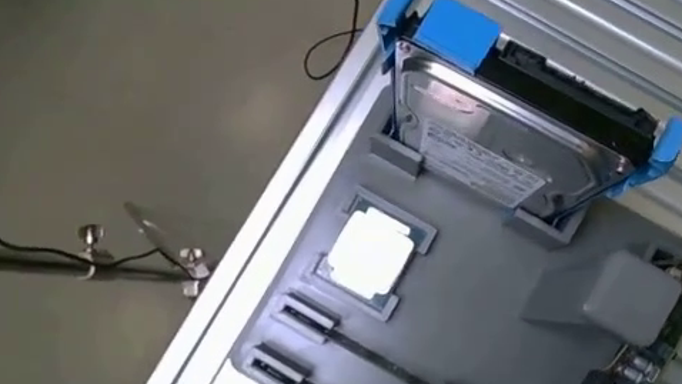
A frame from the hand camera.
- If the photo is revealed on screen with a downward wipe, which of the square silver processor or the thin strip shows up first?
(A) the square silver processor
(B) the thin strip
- A
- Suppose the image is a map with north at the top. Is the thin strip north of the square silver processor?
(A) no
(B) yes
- A
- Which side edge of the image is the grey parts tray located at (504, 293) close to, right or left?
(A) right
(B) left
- A
